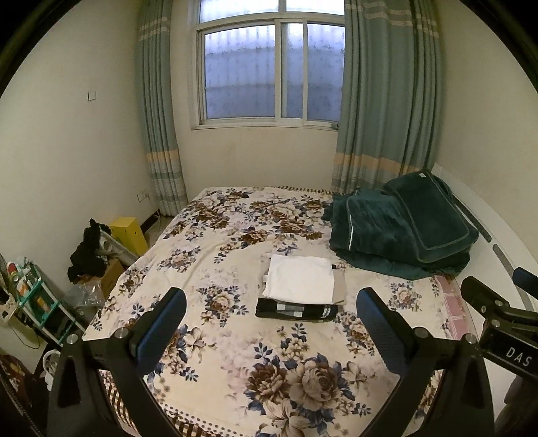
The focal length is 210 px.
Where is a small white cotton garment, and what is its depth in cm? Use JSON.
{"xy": [296, 279], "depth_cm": 67.8}
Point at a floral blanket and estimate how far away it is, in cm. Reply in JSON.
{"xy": [232, 372], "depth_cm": 57.0}
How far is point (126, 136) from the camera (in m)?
1.618
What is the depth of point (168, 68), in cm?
140.4
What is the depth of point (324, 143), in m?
1.586
